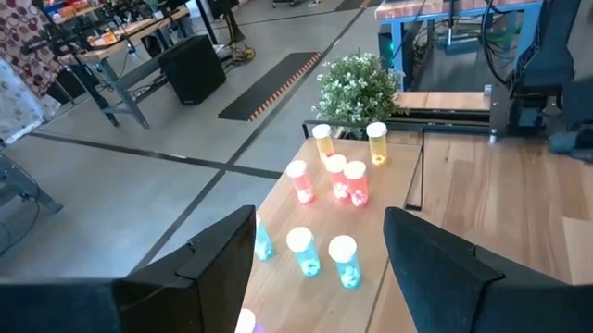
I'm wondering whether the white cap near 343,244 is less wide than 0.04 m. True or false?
True
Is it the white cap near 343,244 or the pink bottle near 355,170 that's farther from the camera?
pink bottle
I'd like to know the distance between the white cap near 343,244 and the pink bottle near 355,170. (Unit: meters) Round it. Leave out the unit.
0.11
